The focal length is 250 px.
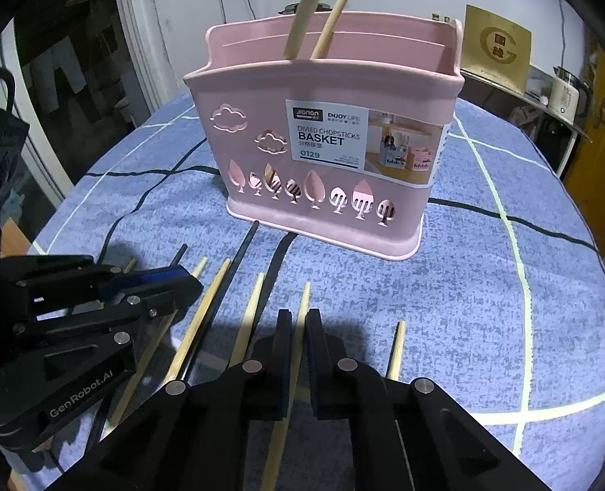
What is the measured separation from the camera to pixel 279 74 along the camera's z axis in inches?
3.50

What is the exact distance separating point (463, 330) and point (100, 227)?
31.9 cm

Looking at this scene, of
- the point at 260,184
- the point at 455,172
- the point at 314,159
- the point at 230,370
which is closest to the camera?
the point at 230,370

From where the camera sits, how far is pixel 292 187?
0.145 meters

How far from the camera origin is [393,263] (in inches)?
5.61

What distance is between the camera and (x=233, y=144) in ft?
0.444

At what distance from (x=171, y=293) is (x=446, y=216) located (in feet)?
0.623

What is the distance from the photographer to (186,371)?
11.0cm

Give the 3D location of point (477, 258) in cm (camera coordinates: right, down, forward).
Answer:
(11.8, 0.7, 13.6)

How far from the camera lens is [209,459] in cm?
3.8

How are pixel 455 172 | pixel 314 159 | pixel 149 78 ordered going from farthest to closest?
pixel 149 78 → pixel 455 172 → pixel 314 159

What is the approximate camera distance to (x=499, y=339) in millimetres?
101

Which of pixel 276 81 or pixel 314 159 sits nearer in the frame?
pixel 276 81

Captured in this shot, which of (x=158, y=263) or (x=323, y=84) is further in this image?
(x=158, y=263)

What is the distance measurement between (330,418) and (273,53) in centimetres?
18.3

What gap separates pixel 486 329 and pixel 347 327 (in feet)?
0.275

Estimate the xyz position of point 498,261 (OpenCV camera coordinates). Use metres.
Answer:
(0.137, 0.009, 0.132)

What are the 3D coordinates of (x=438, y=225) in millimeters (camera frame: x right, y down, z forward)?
(98, -15, 158)

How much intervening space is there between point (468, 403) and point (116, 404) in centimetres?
20.0

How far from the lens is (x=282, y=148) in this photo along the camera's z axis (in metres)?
0.124

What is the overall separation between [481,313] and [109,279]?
0.215m

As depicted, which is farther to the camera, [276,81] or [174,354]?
[174,354]

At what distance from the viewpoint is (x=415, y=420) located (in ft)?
0.179
